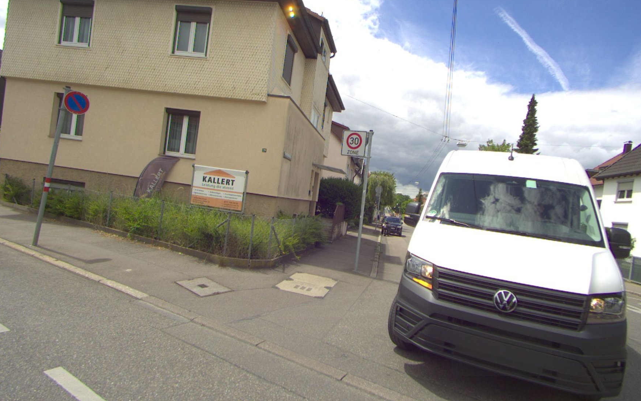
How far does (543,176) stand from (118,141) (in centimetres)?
1149

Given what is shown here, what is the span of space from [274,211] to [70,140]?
6992mm

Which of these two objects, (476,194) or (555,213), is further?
(476,194)

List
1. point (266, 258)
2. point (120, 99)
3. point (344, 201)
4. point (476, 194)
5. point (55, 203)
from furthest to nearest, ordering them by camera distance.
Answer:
point (344, 201)
point (120, 99)
point (55, 203)
point (266, 258)
point (476, 194)

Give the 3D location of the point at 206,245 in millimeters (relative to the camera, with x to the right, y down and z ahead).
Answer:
(-2249, 859, 7181)

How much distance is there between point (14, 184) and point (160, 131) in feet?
17.1

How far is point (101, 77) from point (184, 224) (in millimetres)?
6809

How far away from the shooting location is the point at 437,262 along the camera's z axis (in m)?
3.29

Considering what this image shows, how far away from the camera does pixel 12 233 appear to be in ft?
26.0

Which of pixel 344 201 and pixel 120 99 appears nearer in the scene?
pixel 120 99

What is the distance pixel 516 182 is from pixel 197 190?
7.67 metres

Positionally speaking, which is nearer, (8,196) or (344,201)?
(8,196)

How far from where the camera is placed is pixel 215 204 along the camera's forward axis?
941cm

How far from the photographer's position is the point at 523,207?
4926mm

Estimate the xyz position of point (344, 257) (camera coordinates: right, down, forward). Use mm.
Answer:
(736, 1632, 10690)

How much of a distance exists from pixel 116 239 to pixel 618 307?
879 centimetres

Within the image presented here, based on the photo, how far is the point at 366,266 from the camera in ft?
31.3

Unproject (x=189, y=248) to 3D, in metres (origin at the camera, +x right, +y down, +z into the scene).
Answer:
(-2.66, 0.93, 7.37)

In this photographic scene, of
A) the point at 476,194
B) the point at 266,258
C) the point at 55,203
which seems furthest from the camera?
the point at 55,203

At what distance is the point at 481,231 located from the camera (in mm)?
3618

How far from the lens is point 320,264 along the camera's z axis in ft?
28.2

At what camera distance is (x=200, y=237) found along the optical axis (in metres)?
7.11

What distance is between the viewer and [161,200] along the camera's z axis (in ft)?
29.5
